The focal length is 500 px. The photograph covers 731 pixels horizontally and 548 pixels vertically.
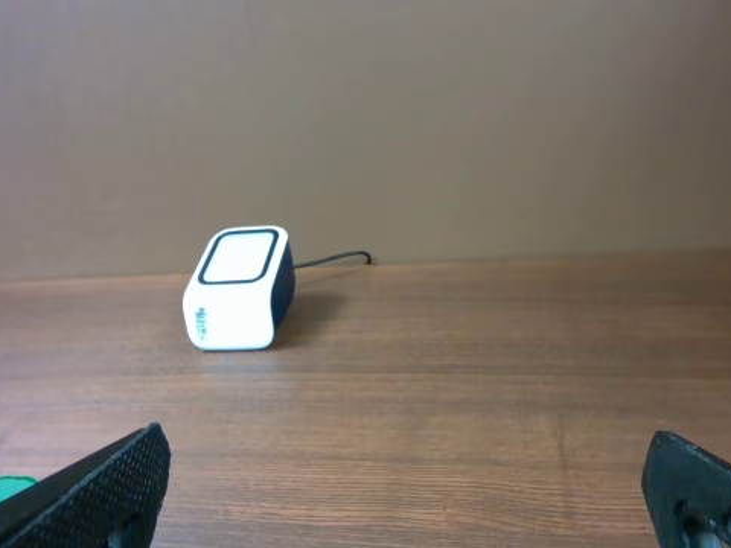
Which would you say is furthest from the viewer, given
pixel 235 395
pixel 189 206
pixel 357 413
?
pixel 189 206

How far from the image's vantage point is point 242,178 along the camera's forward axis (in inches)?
24.86

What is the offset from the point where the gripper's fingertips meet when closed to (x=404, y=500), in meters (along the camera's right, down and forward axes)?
(0.017, 0.107, 0.212)

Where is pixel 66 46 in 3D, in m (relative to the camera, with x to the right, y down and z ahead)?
(-0.344, -0.263, 0.595)

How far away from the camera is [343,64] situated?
549 millimetres

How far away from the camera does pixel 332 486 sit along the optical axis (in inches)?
12.84

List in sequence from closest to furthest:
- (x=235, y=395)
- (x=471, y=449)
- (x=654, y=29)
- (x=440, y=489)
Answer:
(x=440, y=489), (x=471, y=449), (x=235, y=395), (x=654, y=29)

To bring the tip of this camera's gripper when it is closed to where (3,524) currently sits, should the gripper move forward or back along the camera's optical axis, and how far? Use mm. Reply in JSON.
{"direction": "back", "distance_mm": 32}

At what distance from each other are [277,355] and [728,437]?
0.369 meters

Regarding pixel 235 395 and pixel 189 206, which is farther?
pixel 189 206

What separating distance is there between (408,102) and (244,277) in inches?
10.45

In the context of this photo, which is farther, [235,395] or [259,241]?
[259,241]

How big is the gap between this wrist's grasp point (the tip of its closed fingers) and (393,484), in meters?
0.247

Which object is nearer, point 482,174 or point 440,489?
point 440,489

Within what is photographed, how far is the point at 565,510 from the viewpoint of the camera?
11.10 inches

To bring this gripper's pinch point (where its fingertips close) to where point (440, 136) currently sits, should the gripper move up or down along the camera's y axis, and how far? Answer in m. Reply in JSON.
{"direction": "up", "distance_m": 0.194}

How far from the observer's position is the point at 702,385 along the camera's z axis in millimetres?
358

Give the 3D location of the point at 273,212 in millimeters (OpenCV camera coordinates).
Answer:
(-116, -79, 645)

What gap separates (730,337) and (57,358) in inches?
25.56

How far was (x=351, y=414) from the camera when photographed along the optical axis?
38.8 cm

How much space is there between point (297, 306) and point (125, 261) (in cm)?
30.2

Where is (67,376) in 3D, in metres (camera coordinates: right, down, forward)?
(-0.286, 0.099, 0.499)

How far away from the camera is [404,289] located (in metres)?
0.569

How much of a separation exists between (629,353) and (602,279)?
0.473 feet

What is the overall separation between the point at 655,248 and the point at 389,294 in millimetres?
333

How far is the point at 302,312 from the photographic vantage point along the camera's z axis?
21.68 inches

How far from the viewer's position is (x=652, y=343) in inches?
16.31
